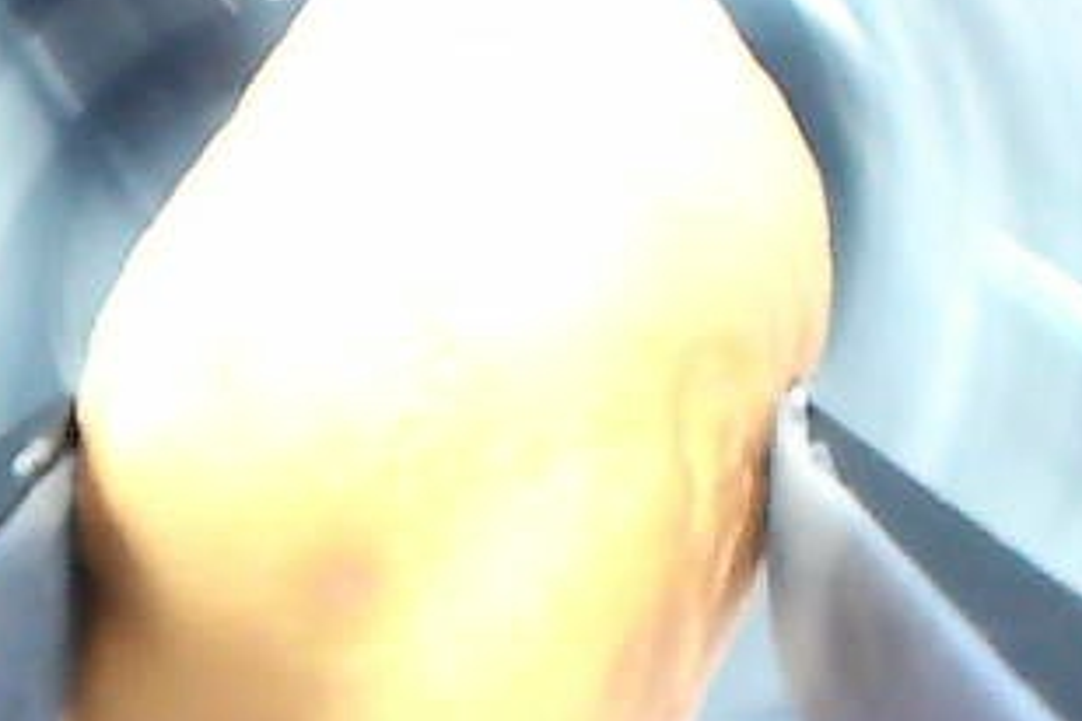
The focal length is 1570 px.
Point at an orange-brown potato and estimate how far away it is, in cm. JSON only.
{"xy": [449, 348], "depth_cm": 10.4}
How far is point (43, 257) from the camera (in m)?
0.402
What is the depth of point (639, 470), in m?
0.107
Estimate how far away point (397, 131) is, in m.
0.113
